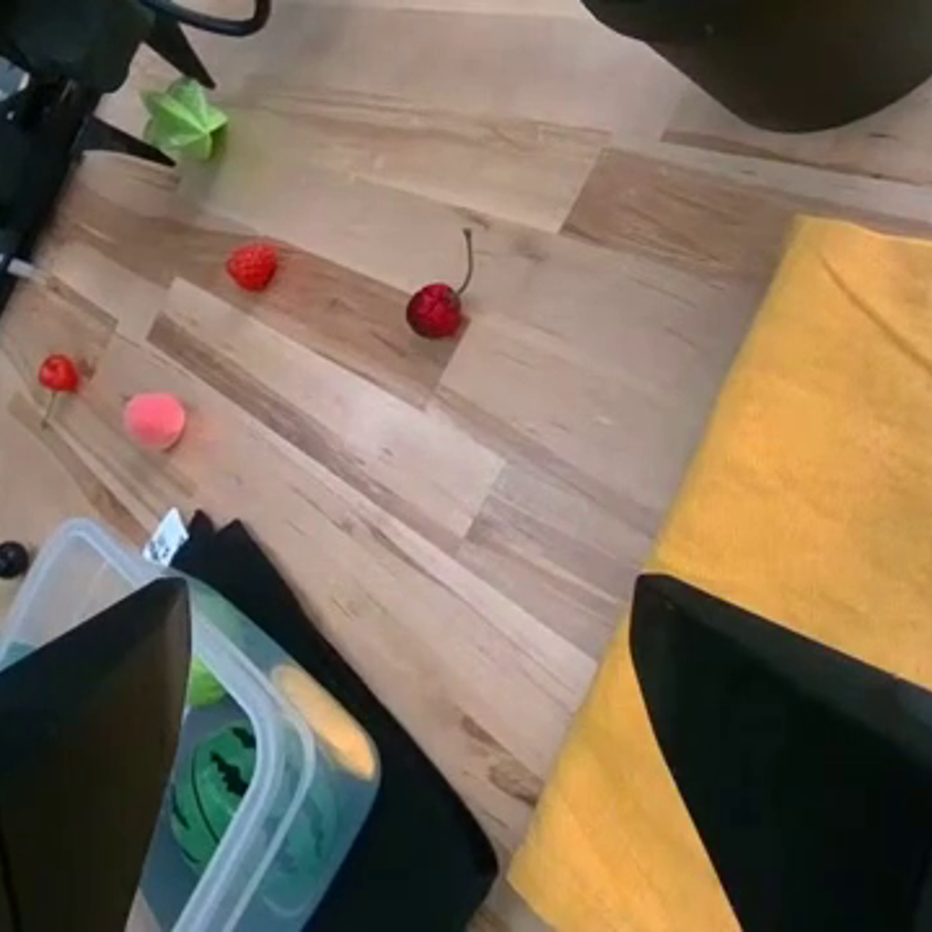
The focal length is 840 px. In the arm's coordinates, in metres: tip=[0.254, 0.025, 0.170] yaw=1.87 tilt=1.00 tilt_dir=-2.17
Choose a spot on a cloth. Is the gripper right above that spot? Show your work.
Cloth: pixel (915, 506)
Where the gripper would land: (835, 702)
Offset right in the picture ≈ 0.031 m
Offset up in the picture ≈ 0.049 m
Picture right, in the arm's axes = (cos(yaw), sin(yaw)) = (cos(1.87), sin(1.87)) = (-0.295, 0.956)
Picture up, in the arm's axes = (-sin(yaw), cos(yaw)) = (-0.956, -0.295)
Move = offset right · picture right + offset up · picture up = 0.031 · (-0.295, 0.956) + 0.049 · (-0.956, -0.295) = (-0.056, 0.015) m
Goal = tip + move = (0.254, 0.025) + (-0.056, 0.015) = (0.198, 0.040) m
Length of the move = √((-0.056)² + 0.015²) = 0.058 m
Lined up (within 0.02 m)? 0.058 ≥ 0.02, so no
